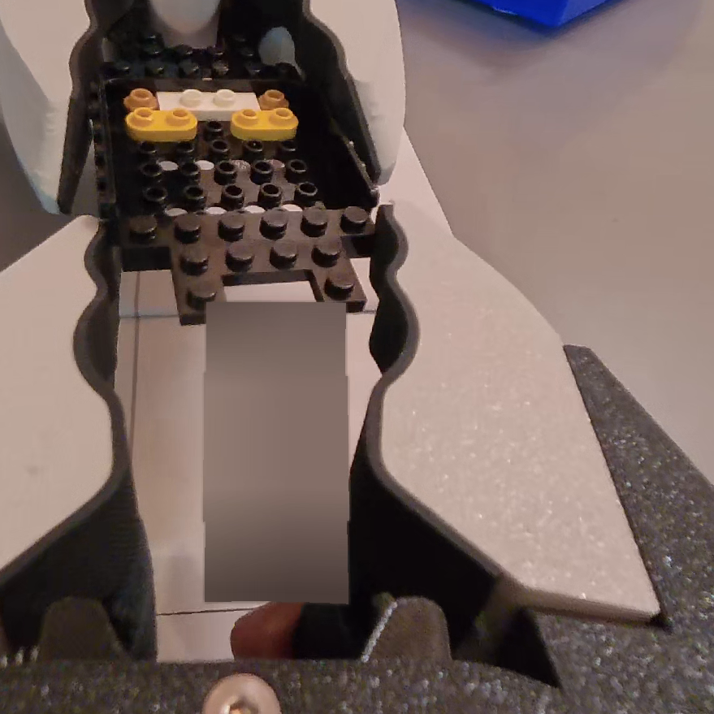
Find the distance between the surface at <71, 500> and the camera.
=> about 6.9cm
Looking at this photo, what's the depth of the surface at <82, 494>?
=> about 6.9cm
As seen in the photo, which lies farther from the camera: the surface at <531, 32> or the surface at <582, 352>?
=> the surface at <531, 32>
